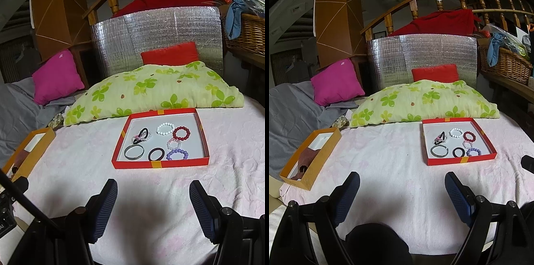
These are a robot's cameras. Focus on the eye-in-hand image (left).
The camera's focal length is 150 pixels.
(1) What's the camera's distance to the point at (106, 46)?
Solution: I'd estimate 107.4 cm.
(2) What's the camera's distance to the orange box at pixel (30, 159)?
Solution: I'd estimate 54.3 cm.
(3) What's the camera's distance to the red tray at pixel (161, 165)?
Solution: I'd estimate 37.0 cm.
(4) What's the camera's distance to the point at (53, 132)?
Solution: I'd estimate 70.8 cm.
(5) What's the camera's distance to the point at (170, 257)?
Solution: I'd estimate 19.7 cm.
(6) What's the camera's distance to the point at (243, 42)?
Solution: I'd estimate 48.4 cm.
